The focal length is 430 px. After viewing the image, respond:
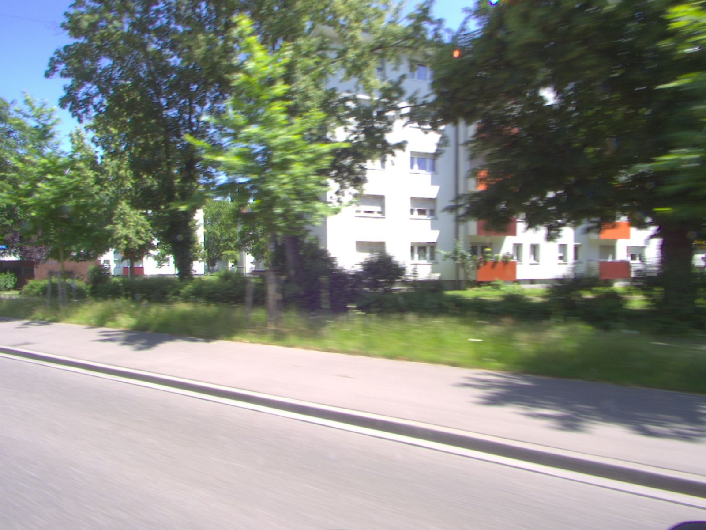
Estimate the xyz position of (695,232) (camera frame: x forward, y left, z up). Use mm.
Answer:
(11449, -8749, 784)

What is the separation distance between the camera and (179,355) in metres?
7.27

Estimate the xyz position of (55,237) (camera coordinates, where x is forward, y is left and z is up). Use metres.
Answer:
(13.21, 9.30, 0.83)

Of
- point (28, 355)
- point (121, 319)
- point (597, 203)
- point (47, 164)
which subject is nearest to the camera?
point (28, 355)

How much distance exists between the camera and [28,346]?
8128mm

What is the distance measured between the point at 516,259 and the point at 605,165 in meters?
17.7

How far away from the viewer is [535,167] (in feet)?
32.9

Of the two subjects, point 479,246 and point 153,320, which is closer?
point 153,320

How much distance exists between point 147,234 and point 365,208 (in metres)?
12.5

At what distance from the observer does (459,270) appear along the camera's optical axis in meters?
27.5

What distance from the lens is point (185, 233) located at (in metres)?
16.5

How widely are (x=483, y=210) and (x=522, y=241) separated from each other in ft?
58.7

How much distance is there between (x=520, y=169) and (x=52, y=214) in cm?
1383

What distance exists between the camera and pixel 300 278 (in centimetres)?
1437

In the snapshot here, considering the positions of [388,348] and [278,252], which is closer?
[388,348]

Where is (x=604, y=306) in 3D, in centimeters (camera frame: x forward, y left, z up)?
(948, -539, -85)

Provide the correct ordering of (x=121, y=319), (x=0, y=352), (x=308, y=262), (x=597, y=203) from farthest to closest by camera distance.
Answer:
(x=308, y=262) > (x=121, y=319) > (x=597, y=203) > (x=0, y=352)

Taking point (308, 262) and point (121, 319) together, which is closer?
point (121, 319)

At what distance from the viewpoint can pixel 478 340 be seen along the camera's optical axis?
684 centimetres

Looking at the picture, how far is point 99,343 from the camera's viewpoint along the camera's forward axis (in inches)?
329

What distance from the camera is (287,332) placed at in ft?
27.3

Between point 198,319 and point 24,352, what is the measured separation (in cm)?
322

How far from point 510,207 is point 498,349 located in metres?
6.65
